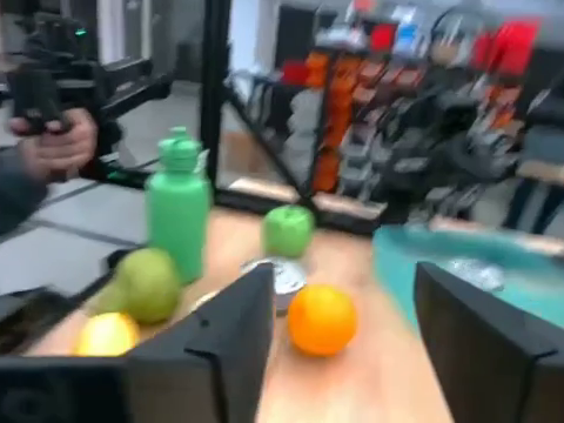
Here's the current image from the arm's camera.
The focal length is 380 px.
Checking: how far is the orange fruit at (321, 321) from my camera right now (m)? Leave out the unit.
0.384
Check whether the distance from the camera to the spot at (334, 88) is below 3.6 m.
Yes.
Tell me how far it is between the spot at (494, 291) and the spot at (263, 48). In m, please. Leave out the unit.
4.254
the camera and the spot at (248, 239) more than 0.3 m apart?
Yes.
